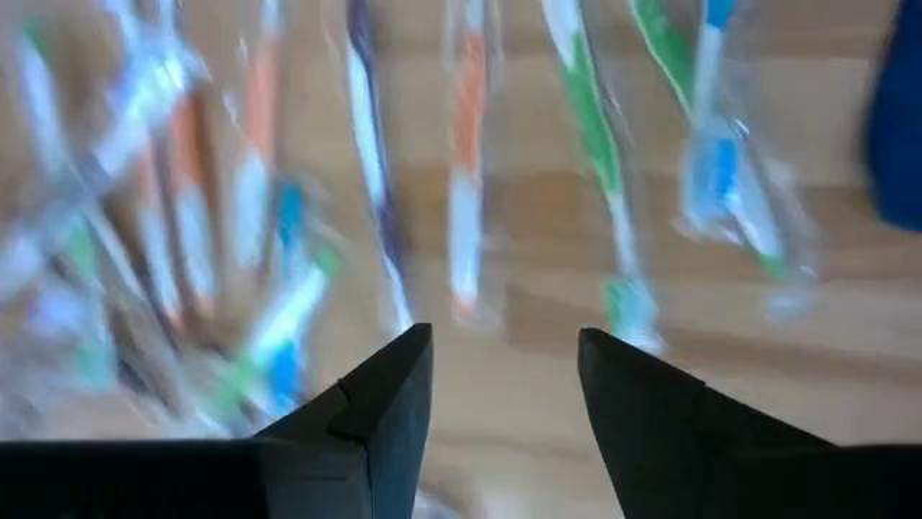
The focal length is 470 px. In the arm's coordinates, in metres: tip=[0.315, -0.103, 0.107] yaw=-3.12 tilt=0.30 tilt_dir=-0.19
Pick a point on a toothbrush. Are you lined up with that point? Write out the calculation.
Toothbrush: pixel (363, 87)
Where the gripper would land: (555, 245)
Error right in the image ≈ -0.087 m
Error up in the image ≈ 0.067 m
Image right, in the arm's axes = (cos(yaw), sin(yaw)) = (cos(-3.12), sin(-3.12)) = (-1.000, -0.022)
Image up, in the arm's axes = (-sin(yaw), cos(yaw)) = (0.022, -1.000)
Move = error right · image right + error up · image up = -0.087 · (-1.000, -0.022) + 0.067 · (0.022, -1.000) = (0.088, -0.065) m
New position = tip + move = (0.315, -0.103) + (0.088, -0.065) = (0.403, -0.168) m
Distance to move = √(0.088² + (-0.065)²) = 0.109 m
Lined up (within 0.02 m)? 0.109 ≥ 0.02, so no
